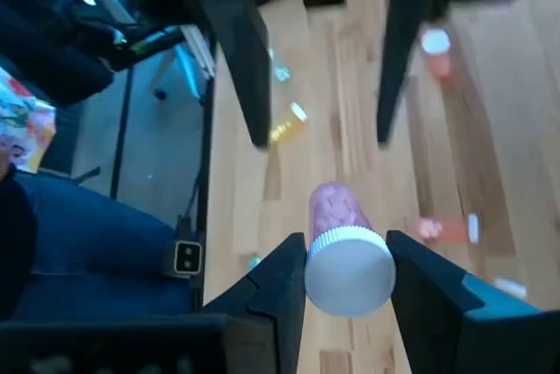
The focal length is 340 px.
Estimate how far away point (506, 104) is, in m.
0.367
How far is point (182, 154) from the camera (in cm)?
174.0
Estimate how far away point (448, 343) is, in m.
0.064
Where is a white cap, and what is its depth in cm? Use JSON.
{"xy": [350, 267], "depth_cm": 9.2}
